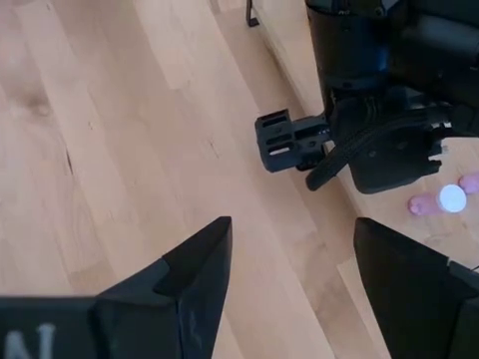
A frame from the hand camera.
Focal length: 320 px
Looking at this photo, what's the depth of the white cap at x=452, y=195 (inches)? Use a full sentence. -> The depth of the white cap at x=452, y=195 is 11.8 in.
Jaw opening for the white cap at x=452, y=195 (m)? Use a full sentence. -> For the white cap at x=452, y=195, the width is 0.028 m.
